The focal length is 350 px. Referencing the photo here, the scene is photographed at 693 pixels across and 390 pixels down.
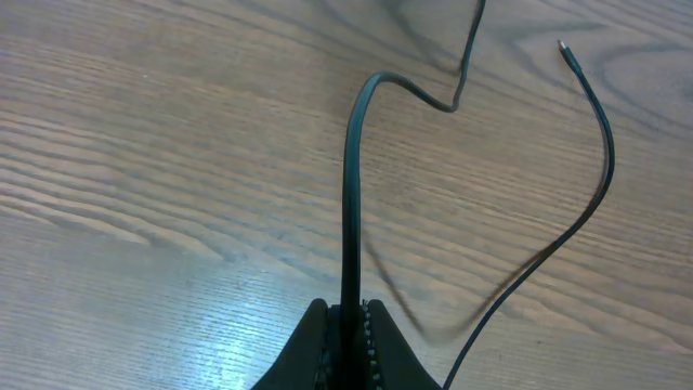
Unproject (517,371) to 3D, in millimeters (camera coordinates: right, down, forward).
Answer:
(151, 158, 314)

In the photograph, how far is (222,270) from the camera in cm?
29.3

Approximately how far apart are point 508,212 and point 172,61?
32.1cm

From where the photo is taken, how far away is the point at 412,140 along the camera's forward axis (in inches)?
12.25

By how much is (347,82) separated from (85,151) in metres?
0.225

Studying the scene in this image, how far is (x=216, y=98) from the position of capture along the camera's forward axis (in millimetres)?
297

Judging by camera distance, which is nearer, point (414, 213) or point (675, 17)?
point (414, 213)

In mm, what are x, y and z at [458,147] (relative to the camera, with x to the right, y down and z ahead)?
(98, -43, 315)

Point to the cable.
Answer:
(349, 185)

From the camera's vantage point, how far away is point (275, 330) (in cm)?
29.6

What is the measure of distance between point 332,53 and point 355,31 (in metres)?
0.028

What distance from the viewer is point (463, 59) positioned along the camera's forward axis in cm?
31.8

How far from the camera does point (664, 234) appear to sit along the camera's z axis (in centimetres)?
33.1

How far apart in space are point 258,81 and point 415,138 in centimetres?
14.4

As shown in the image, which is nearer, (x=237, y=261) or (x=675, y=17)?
(x=237, y=261)

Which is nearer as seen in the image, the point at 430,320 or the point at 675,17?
the point at 430,320

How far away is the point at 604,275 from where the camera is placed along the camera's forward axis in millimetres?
324

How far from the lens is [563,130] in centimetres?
32.5
